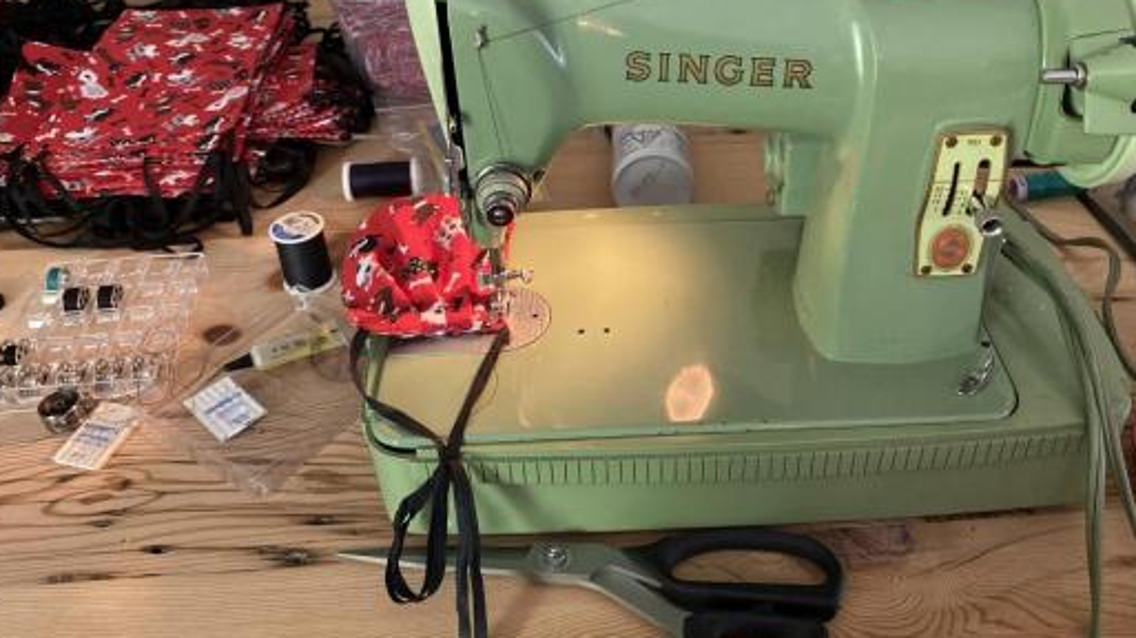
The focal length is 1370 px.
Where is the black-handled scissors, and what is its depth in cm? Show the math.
Position in the image: (696, 597)
Opposite edges: (346, 552), (824, 628)
Size in pixels = sqrt((824 - 346)**2 + (628 - 552)**2) = 484 px
Physical size ~ 21.9 cm
Distance = focal length * physical size / size in pixels = 1370 * 21.9 / 484 = 62.0 cm
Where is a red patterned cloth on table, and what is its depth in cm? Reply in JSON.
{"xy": [162, 98], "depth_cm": 86.8}
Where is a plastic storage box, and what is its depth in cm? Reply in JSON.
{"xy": [388, 5], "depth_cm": 90.2}
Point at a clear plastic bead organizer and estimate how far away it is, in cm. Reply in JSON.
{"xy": [96, 331], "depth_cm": 75.6}
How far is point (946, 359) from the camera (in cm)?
66.6
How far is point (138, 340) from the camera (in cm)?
75.1
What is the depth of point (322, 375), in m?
0.729
